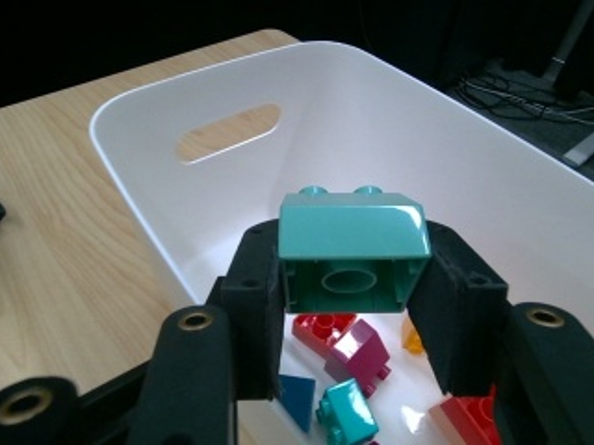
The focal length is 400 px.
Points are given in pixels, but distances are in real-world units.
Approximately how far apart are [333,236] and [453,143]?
0.605ft

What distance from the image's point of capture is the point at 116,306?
0.298 m

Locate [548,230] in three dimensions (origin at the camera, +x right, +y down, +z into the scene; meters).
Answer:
(0.136, 0.005, 0.212)

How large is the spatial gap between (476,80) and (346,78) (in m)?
1.883

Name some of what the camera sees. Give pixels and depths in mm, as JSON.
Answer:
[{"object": "teal toy brick", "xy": [353, 251], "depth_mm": 84}, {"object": "white tub", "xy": [515, 199], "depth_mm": 221}]

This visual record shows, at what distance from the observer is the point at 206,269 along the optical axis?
320mm

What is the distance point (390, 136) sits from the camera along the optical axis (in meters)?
0.276

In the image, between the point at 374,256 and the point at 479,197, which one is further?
the point at 479,197

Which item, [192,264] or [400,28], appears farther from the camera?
[400,28]

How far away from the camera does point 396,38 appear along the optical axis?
147.1 centimetres

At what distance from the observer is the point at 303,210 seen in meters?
0.088

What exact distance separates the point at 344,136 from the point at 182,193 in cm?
12.6

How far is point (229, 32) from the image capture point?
1.079 meters

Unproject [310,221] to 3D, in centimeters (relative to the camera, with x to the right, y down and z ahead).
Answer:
(0.3, 0.0, 8.7)

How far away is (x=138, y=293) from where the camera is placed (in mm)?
306

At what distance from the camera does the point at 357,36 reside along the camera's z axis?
140.7cm

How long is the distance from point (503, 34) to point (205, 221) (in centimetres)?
203.7

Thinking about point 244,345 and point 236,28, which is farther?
point 236,28
